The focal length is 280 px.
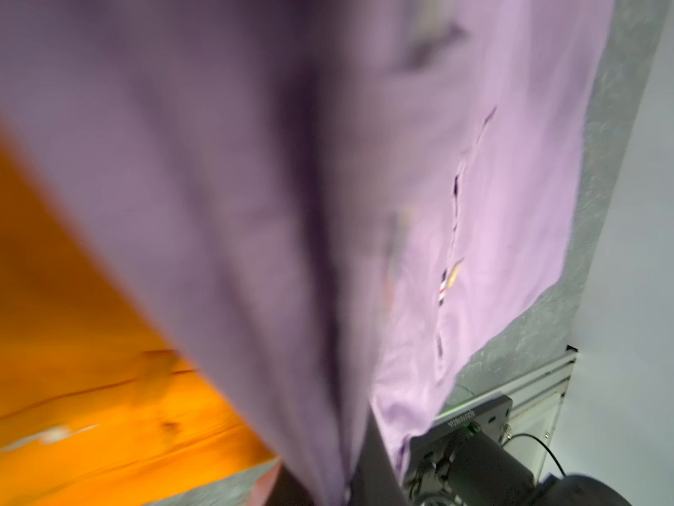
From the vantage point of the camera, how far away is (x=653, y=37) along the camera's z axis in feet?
1.163

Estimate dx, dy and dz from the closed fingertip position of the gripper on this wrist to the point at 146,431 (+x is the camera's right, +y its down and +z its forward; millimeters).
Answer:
(-78, 23, 23)

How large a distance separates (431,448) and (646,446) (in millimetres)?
385

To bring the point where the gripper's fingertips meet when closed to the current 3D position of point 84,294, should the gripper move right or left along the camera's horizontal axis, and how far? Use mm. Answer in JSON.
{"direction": "left", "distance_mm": 88}

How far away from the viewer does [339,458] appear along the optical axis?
0.069 metres

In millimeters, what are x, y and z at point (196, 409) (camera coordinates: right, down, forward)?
(-67, 70, 133)

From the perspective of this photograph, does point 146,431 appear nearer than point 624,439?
Yes

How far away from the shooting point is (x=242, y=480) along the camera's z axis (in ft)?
0.560

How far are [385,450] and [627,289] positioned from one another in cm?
53.8

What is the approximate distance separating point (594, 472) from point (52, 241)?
2.294 ft

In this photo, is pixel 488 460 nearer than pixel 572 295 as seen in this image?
Yes

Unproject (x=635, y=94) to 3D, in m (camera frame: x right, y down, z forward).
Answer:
(0.369, -0.185, 0.367)

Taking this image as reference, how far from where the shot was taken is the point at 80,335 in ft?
0.326

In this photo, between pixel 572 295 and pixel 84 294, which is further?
pixel 572 295

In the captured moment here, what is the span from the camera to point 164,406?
0.122 meters

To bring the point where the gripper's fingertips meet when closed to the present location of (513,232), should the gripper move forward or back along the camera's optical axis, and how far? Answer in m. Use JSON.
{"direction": "forward", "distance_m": 0.143}

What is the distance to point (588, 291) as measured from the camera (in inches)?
17.98

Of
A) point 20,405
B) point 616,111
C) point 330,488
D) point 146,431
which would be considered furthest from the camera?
point 616,111

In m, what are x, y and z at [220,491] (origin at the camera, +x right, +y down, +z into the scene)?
(-0.069, 0.131, 0.164)

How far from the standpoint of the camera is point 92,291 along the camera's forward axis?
10.0cm

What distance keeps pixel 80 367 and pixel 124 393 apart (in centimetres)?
1.9

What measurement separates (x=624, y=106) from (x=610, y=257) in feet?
0.640

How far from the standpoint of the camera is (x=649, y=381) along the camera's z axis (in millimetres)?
414

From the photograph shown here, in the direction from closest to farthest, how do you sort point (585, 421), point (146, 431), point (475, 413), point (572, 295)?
point (146, 431), point (475, 413), point (572, 295), point (585, 421)

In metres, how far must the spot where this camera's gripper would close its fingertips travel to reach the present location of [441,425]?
0.229

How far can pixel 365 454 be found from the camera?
68 mm

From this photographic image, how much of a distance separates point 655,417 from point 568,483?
323mm
